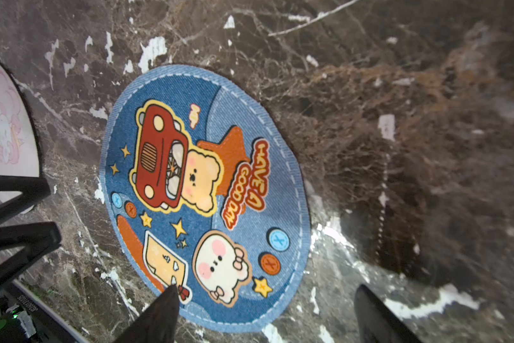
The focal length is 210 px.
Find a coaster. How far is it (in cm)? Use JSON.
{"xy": [200, 175], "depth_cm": 14.5}
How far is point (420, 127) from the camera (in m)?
0.093
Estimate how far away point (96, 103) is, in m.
0.177
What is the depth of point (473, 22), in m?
0.080
